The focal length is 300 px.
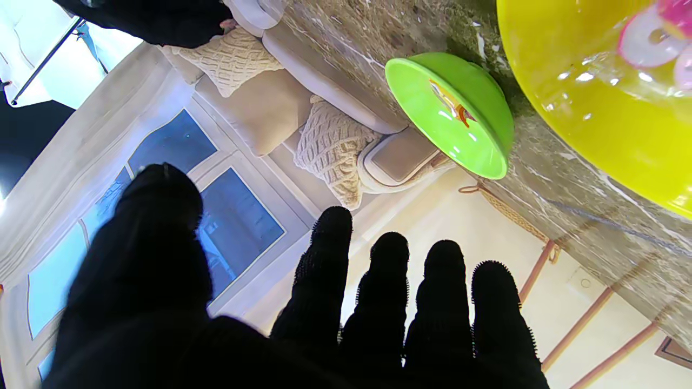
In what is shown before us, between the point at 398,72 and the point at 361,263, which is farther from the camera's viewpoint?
the point at 361,263

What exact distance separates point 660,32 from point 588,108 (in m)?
0.034

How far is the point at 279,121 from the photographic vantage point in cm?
67.8

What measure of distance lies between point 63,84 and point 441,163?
2771 millimetres

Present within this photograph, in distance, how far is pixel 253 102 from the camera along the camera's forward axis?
711 mm

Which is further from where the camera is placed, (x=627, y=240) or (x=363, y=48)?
(x=363, y=48)

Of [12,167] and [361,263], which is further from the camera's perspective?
[12,167]

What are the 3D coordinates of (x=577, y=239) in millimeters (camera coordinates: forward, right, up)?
(387, 300, -53)

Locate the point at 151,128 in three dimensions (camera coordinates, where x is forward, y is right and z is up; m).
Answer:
(0.766, -0.517, 0.186)

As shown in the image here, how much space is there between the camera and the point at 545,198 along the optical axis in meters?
0.353

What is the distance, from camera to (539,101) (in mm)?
136

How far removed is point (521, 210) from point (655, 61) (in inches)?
15.55

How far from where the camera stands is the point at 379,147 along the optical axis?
60.5 cm

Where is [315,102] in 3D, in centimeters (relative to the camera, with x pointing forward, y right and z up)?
(69.3, -8.0, 22.8)

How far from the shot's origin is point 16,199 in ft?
2.671

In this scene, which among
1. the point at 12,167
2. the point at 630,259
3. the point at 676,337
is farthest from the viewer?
the point at 12,167

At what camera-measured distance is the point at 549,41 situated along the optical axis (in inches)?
4.71

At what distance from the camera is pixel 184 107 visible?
2.486 ft

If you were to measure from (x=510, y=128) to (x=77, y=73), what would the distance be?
2.989 metres

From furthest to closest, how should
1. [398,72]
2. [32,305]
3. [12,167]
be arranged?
[12,167] > [32,305] > [398,72]

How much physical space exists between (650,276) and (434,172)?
1.098 ft

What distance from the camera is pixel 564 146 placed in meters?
0.242

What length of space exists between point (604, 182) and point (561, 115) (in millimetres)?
153
